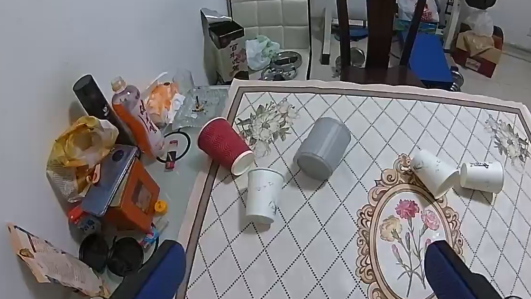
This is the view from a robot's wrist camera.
Does a tool sliding straight from the grey cup near (320, 153) to the red ribbed cup near (220, 142) move toward the image's right edge?
no
If the gripper were lined up over the grey cup near (320, 153) but meant to reach the red ribbed cup near (220, 142), which way should it shift in the image, left or right?
left
